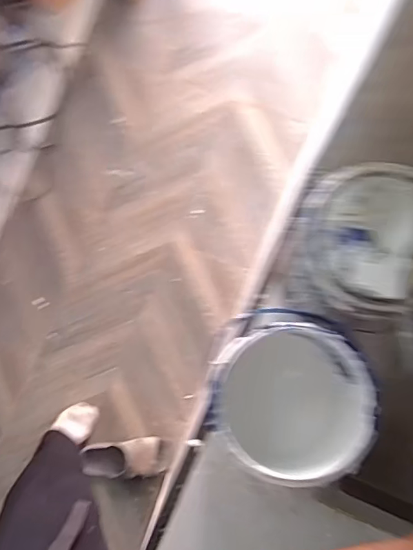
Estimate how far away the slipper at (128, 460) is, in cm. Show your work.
Opposite edges: (83, 462), (164, 455)
True span across the line of sight ≈ 23.7 cm
Span in the image = sqrt((164 - 83)^2 + (462 - 455)^2) = 81 px
Focal length ≈ 480 px
Depth = focal length * true span / span in the image = 480 * 23.7 / 81 = 140.4 cm
